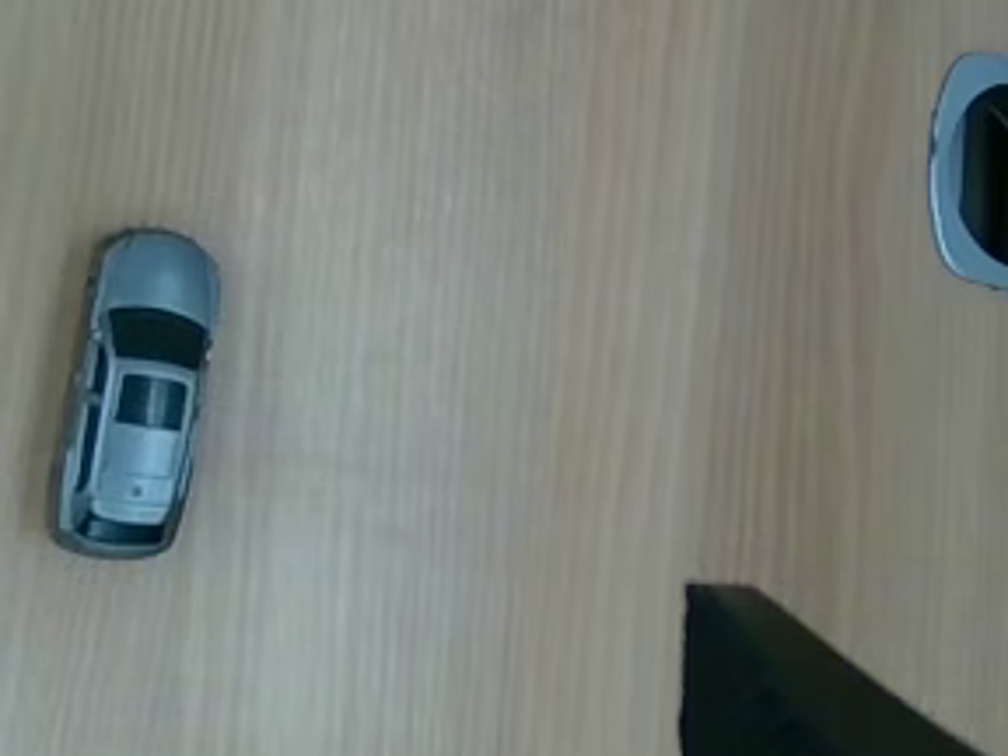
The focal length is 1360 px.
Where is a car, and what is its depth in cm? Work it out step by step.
Pixel: (152, 299)
Edge pixels: (109, 554), (165, 234)
Size in pixels = sqrt((165 - 109)**2 + (554 - 234)**2) = 325 px
Physical size ~ 6.7 cm
Distance from the camera = focal length * physical size / size in pixels = 1360 * 6.7 / 325 = 28.0 cm
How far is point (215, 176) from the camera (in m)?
0.305
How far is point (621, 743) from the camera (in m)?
0.338
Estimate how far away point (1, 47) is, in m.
0.288
